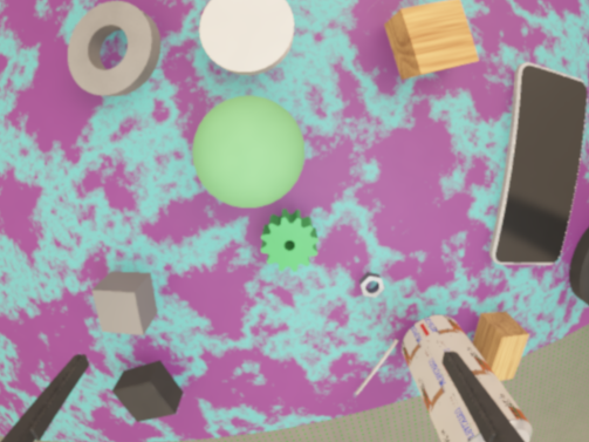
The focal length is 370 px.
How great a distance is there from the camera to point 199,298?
11.05 inches

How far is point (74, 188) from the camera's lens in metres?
0.255

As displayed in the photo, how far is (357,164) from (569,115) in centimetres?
18.5

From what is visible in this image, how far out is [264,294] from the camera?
0.919ft

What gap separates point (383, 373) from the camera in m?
0.304

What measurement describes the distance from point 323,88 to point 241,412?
0.286 metres

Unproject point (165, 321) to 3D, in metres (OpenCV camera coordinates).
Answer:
(-0.106, 0.083, 0.287)

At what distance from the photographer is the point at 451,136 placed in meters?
0.248

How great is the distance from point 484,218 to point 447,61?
130 millimetres

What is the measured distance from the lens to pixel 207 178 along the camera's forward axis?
0.198m

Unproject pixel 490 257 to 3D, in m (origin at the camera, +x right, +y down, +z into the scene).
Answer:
(0.160, 0.031, 0.275)

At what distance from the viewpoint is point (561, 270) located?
0.922 feet

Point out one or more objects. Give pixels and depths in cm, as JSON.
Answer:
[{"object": "can", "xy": [447, 402], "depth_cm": 20.0}, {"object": "cap", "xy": [247, 28], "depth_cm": 20.8}, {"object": "gear", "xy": [289, 232], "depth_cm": 24.2}, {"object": "block", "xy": [125, 303], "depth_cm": 24.2}, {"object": "ball", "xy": [248, 151], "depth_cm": 18.5}, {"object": "cube", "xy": [430, 38], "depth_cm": 19.2}]

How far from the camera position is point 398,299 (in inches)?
11.15

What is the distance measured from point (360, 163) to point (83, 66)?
20.6 centimetres
